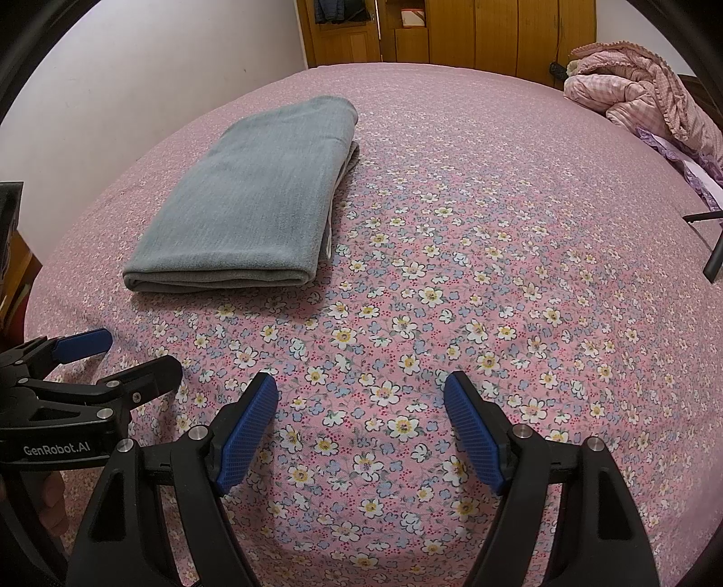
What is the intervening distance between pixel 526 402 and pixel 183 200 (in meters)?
0.265

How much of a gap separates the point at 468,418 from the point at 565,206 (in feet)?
0.742

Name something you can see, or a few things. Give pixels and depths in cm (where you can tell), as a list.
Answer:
- folded pants (253, 208): 15.8 cm
- white wall (135, 67)
- crumpled pink quilt (646, 94)

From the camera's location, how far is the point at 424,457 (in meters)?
0.105

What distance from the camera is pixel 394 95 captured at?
0.431m

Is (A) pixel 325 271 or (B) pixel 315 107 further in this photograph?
(B) pixel 315 107

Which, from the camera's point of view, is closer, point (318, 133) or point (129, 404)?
point (129, 404)

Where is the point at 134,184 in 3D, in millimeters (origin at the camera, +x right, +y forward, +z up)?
(-439, 369, 239)

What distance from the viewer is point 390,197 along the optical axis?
8.23 inches

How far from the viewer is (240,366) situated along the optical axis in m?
0.138

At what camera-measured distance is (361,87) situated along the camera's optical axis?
20.18 inches

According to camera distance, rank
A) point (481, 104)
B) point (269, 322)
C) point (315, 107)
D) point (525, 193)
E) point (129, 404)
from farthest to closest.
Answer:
point (481, 104), point (315, 107), point (525, 193), point (269, 322), point (129, 404)

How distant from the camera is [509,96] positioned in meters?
0.470

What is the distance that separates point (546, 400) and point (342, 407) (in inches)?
3.96

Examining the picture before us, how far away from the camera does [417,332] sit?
139 mm

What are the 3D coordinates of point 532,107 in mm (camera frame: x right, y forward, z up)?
(404, 423, 464)

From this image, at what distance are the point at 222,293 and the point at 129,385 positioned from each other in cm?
9.0

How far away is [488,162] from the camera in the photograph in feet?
0.784
